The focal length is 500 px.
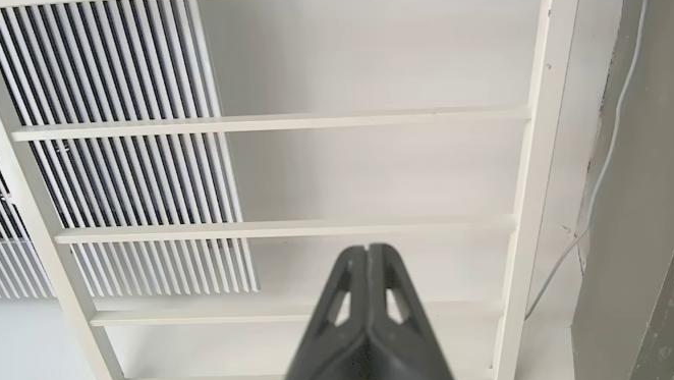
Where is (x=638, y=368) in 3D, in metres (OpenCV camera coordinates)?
(0.502, 0.296, 0.787)

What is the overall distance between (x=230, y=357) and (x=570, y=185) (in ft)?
2.755

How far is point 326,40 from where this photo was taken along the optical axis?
0.967 m

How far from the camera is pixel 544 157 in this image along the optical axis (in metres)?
0.762

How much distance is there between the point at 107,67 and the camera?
84.1 cm

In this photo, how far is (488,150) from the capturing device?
1042 millimetres

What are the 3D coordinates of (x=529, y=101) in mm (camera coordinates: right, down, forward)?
(291, -133, 747)

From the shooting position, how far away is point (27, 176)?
2.728ft

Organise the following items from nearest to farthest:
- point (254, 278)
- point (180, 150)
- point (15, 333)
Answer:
point (180, 150), point (254, 278), point (15, 333)

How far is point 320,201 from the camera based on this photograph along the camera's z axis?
3.692ft

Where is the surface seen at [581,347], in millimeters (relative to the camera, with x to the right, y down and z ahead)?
(518, 333, 1011)

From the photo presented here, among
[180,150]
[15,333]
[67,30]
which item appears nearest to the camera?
[67,30]

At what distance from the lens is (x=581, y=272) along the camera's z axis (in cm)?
105.6

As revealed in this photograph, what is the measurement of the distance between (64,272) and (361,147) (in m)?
0.622

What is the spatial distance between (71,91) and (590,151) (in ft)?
3.221

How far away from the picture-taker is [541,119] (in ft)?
2.410

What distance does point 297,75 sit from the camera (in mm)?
1000

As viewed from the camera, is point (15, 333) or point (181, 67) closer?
point (181, 67)

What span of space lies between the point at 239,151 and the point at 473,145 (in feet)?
1.627

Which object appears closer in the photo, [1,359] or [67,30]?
[67,30]

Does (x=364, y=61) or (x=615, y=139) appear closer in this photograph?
(x=615, y=139)

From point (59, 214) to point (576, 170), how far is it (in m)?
1.049

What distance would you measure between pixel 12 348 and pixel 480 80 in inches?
49.22
